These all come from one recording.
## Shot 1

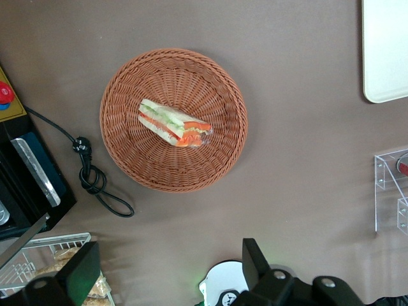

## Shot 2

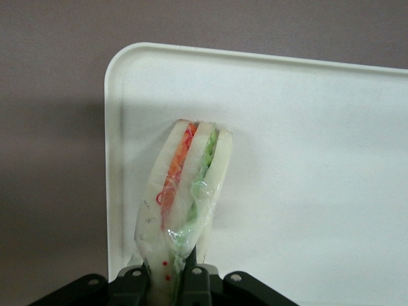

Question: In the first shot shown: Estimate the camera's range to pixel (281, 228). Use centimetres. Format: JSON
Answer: {"value_cm": 64.1}

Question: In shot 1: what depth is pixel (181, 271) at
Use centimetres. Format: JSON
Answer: {"value_cm": 69.7}

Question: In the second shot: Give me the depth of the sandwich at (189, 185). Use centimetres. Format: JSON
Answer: {"value_cm": 14.3}

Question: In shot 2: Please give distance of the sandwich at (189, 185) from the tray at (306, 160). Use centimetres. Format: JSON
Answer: {"value_cm": 13.4}

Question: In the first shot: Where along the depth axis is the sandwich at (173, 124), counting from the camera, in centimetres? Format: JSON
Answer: {"value_cm": 42.7}

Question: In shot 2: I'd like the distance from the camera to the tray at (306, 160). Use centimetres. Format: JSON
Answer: {"value_cm": 22.8}

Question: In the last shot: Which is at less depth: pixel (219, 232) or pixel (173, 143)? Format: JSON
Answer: {"value": "pixel (173, 143)"}

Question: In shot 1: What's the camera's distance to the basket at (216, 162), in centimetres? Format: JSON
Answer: {"value_cm": 53.8}

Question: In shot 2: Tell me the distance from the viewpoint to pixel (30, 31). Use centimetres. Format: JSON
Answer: {"value_cm": 19.7}

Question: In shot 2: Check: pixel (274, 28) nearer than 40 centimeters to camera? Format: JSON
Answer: {"value": true}

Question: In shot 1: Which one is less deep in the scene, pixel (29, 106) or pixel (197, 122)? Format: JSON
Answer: {"value": "pixel (197, 122)"}

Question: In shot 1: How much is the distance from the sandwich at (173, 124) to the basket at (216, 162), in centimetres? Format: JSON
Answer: {"value_cm": 15.3}

